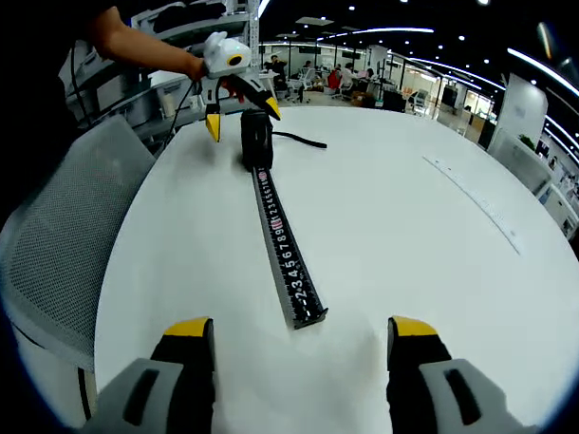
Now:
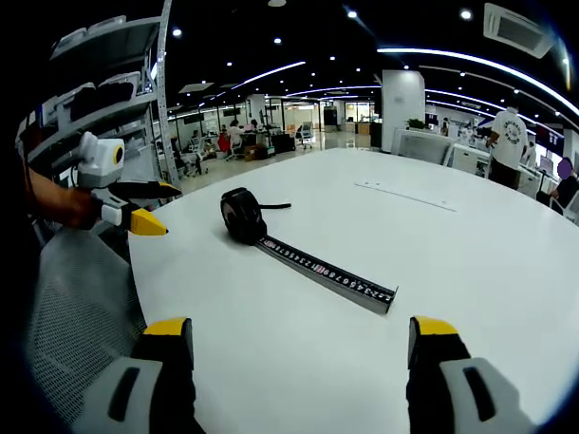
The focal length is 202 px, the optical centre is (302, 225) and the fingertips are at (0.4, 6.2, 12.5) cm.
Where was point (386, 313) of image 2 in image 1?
[296, 330]
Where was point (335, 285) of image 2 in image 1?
[273, 252]
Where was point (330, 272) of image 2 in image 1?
[283, 234]
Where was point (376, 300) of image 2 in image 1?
[291, 305]
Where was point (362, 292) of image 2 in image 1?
[287, 281]
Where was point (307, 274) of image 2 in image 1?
[262, 222]
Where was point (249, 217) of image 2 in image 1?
[258, 140]
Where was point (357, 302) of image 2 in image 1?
[277, 288]
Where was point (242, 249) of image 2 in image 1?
[239, 171]
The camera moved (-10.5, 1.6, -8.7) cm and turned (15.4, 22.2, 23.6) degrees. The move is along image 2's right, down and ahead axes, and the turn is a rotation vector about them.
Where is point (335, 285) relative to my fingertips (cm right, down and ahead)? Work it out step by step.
In image 1: (273, 252)
Lens distortion: small
Without the rotation = (273, 252) rotated by (-15.4, -22.2, -23.6) degrees = (209, 349)
Disparity in x = 209 - 335 = -126 px
Pixels from centre = 209 - 302 = -93 px
Depth = (focal length · move right - pixels from centre · move ahead) / disparity = (202 · (-10.5) - (-93) · (-8.7)) / (-126) = (-2121 - 809.1) / (-126) = -2930.1 / (-126) = 23.3 cm
Right of the camera ≈ 4.0 cm
Down from the camera ≈ 7.2 cm
Offset = (right, down, depth) - fingertips = (4.0, 7.2, 23.3) - (0.4, 6.2, 12.5) = (3.6, 1.0, 10.8) cm
Between the fingers? no
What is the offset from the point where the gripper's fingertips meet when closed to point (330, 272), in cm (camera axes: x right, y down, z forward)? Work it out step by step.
In image 1: (283, 234)
Lens distortion: small
Without the rotation = (283, 234) rotated by (-15.4, -22.2, -23.6) degrees = (214, 320)
Disparity in x = 214 - 330 = -116 px
Pixels from centre = 214 - 302 = -88 px
Depth = (focal length · move right - pixels from centre · move ahead) / disparity = (202 · (-10.5) - (-88) · (-8.7)) / (-116) = (-2121 - 765.6) / (-116) = -2886.6 / (-116) = 24.9 cm
Right of the camera ≈ 3.6 cm
Down from the camera ≈ 5.9 cm
Offset = (right, down, depth) - fingertips = (3.6, 5.9, 24.9) - (0.4, 6.2, 12.5) = (3.2, -0.3, 12.4) cm
Between the fingers? no
